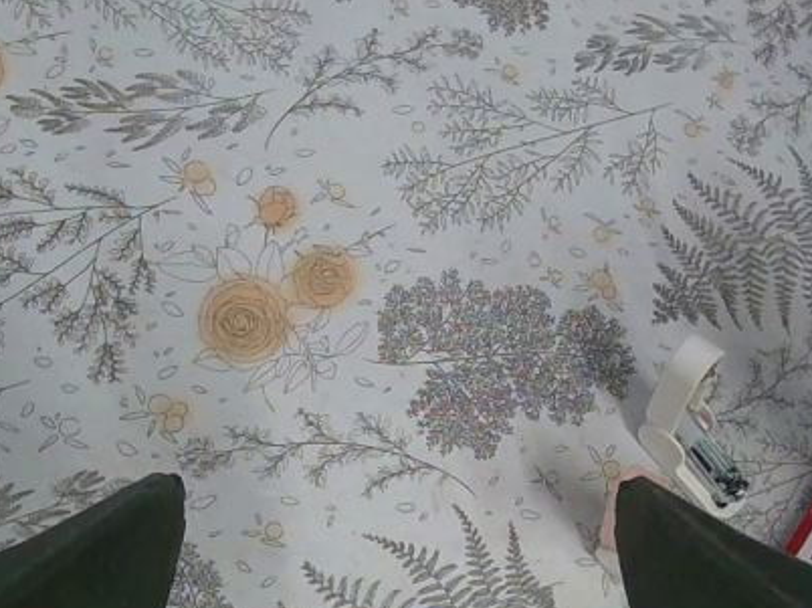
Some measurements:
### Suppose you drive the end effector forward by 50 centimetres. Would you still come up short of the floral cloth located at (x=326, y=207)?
No

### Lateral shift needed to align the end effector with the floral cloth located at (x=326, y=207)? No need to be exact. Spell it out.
Four centimetres left

